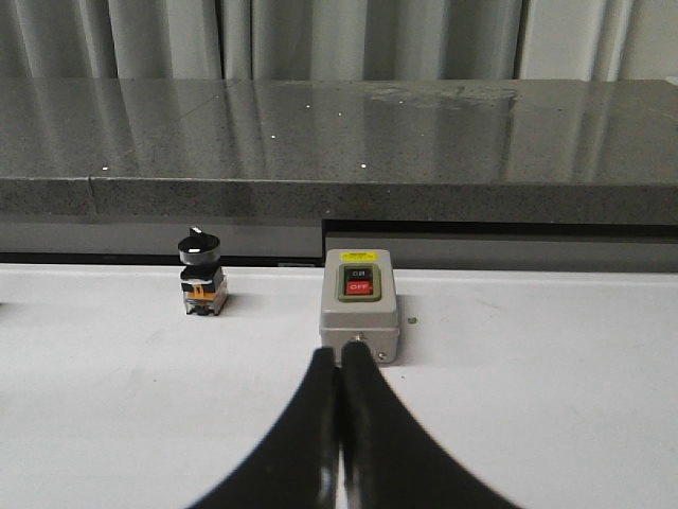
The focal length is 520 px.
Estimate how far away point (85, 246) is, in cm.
54.9
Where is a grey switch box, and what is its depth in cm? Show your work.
Position in the image: (358, 304)
Endpoints: (321, 306), (396, 306)
Span in pixels = 396 - 321 = 75 px
True span ~ 5.5 cm
Depth = focal length * true span / span in pixels = 520 * 5.5 / 75 = 38.1 cm
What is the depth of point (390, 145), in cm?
60.0
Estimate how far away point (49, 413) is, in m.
0.36
